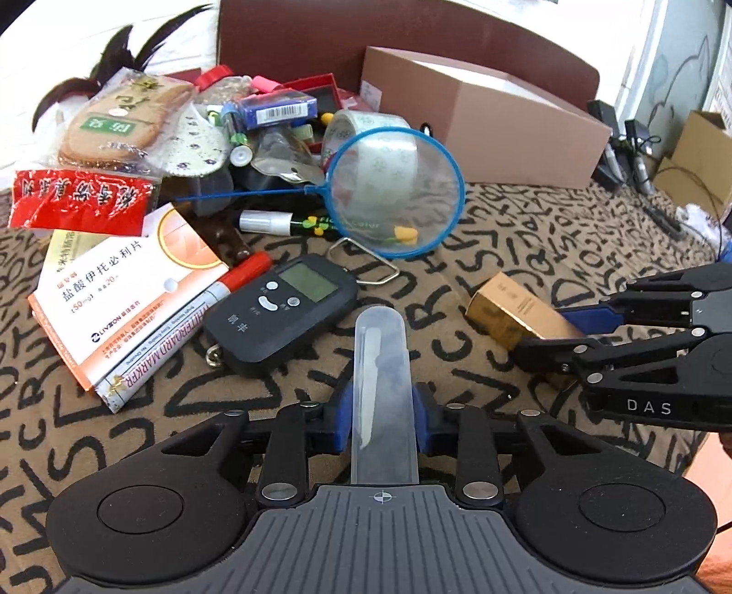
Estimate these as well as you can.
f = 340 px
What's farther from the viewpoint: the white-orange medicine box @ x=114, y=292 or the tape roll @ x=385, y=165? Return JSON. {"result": "tape roll"}
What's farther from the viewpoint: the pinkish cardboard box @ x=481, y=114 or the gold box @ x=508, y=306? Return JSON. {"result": "pinkish cardboard box"}
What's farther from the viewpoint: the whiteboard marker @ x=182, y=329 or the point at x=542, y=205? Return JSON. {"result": "point at x=542, y=205"}
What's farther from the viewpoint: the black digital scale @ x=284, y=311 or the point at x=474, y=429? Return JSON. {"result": "black digital scale @ x=284, y=311"}
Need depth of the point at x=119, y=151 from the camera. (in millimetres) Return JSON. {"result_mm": 141}
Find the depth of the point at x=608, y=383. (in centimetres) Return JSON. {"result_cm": 10.8}
